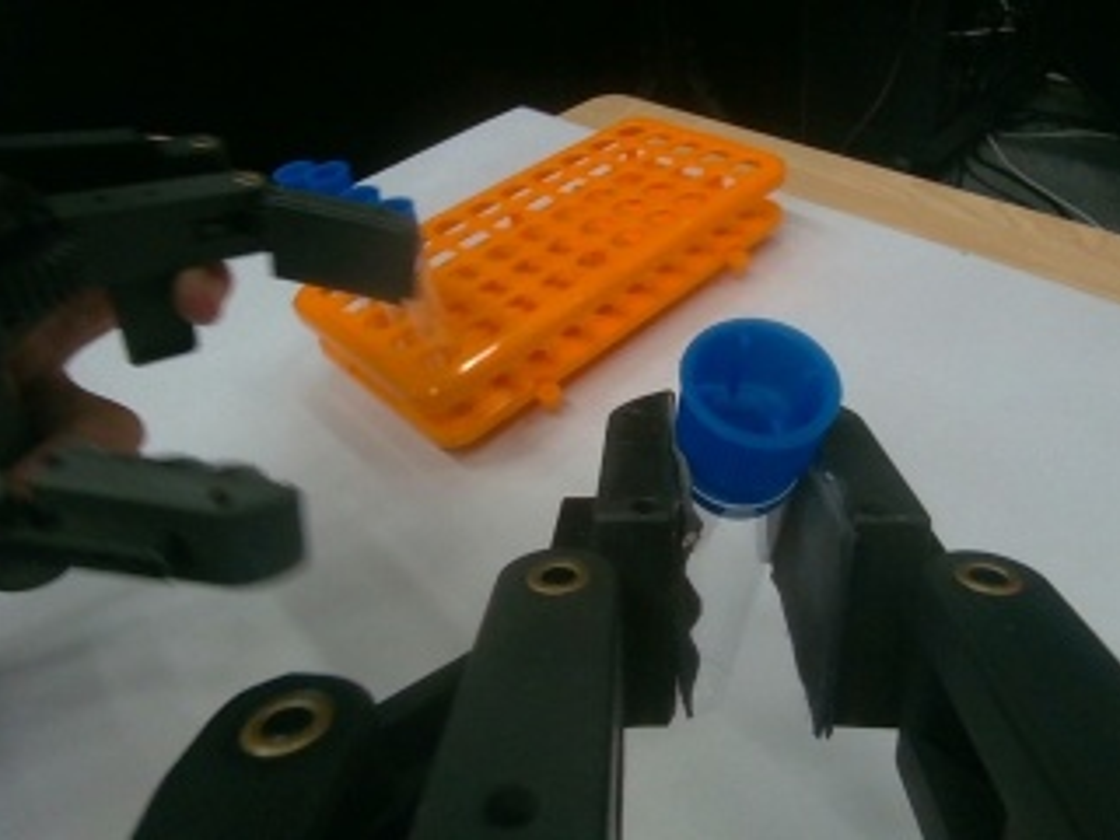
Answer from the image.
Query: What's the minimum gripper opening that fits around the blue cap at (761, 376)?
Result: 1.7 centimetres
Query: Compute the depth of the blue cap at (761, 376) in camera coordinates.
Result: 8.7 centimetres
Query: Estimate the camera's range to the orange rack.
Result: 37.5 centimetres
